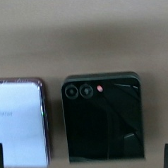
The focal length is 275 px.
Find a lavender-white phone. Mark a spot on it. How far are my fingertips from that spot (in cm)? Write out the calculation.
Where the fingertips would meet: at (84, 150), depth: about 16.4 cm
Lavender-white phone: at (5, 121), depth: about 25.0 cm
Forward = object depth - fingertip depth = 25.0 - 16.4 = 8.6 cm
Right of the fingertips: about -7.7 cm
Down from the fingertips: about 0.6 cm
Total distance = sqrt(forward^2 + right^2 + down^2) = sqrt(8.6^2 + (-7.7)^2 + 0.6^2) = 11.6 cm
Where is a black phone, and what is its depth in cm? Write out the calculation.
Position in the image: (104, 116)
Opposite edges: (100, 73), (105, 160)
Apparent size = sqrt((105 - 100)^2 + (160 - 73)^2) = 87 px
True size: about 8.3 cm
Depth = focal length * true size / apparent size = 275 * 8.3 / 87 = 26.2 cm
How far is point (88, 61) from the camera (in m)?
0.25
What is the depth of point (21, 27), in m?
0.25
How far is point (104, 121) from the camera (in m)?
0.24
